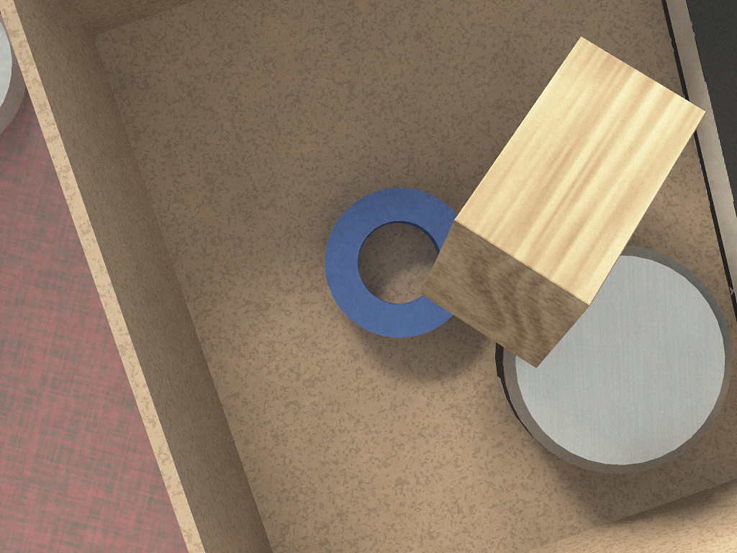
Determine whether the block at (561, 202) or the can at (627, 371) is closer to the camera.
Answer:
block
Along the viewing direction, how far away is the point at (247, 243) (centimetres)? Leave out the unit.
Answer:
44.8
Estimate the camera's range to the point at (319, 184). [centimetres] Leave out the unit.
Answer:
44.8
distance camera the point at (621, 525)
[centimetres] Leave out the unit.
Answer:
43.9
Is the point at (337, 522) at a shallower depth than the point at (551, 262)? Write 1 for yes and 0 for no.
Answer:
0
